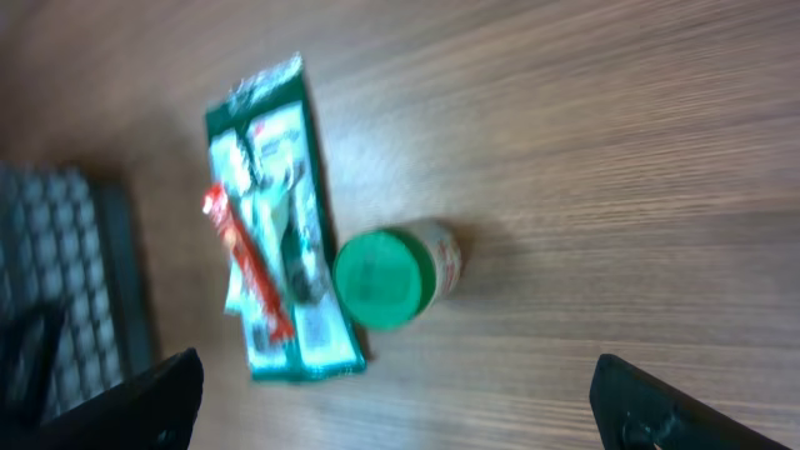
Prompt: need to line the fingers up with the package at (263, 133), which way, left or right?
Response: left

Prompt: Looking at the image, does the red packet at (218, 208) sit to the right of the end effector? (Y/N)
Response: N.

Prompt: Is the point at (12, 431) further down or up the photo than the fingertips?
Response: Down.

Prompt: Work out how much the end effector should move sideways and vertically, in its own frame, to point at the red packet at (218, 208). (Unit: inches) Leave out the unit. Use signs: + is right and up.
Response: (-6.3, -2.6)

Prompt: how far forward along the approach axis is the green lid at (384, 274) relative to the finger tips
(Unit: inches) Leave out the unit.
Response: 5.9

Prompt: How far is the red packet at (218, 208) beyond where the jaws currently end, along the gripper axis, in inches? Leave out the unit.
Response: 10.3

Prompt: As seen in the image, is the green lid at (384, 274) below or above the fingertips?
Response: Above.

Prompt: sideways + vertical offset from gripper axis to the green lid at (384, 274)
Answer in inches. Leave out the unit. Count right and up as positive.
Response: (-0.3, -2.6)

